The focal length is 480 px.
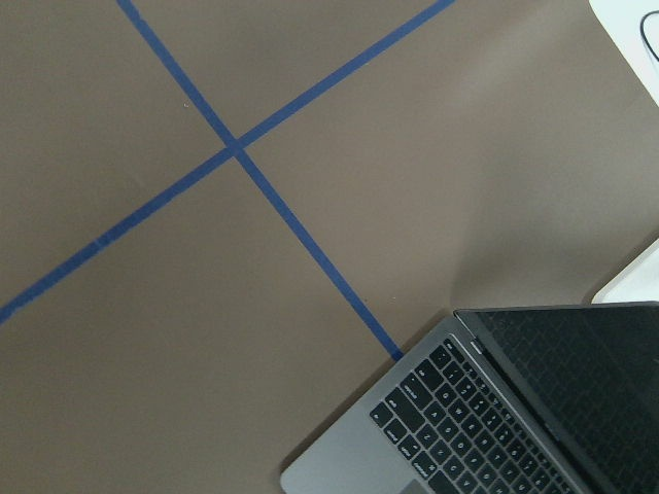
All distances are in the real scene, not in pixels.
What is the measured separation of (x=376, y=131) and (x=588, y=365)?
262 millimetres

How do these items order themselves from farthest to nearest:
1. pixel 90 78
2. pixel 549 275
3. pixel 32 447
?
pixel 549 275, pixel 90 78, pixel 32 447

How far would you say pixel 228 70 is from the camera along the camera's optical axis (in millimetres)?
423

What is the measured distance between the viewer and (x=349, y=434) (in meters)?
0.412

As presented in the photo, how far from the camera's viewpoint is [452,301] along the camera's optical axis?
1.483 feet

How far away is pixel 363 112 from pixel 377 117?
0.014 metres

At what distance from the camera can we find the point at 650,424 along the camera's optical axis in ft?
1.031

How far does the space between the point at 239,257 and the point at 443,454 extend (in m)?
0.253

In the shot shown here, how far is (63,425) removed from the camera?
37.4 cm

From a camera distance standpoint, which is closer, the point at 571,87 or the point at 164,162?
the point at 164,162

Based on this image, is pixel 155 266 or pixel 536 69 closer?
pixel 155 266

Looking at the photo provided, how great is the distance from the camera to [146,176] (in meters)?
0.402

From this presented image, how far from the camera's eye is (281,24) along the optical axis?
1.430 feet

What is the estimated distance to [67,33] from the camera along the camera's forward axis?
0.396 m

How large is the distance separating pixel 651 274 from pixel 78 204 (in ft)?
1.788

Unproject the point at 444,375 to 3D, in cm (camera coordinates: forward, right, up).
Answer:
(43.5, 10.5, -11.5)

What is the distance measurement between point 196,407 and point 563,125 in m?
0.447

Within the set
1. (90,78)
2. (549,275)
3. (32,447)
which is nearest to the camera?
(32,447)

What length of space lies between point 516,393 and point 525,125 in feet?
0.868

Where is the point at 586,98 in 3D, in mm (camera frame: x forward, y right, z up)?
(501, 270, 158)

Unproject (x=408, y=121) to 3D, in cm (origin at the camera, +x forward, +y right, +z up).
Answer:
(45.6, 7.5, 12.1)

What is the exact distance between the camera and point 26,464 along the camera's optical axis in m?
0.366

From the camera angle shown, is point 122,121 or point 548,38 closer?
point 122,121
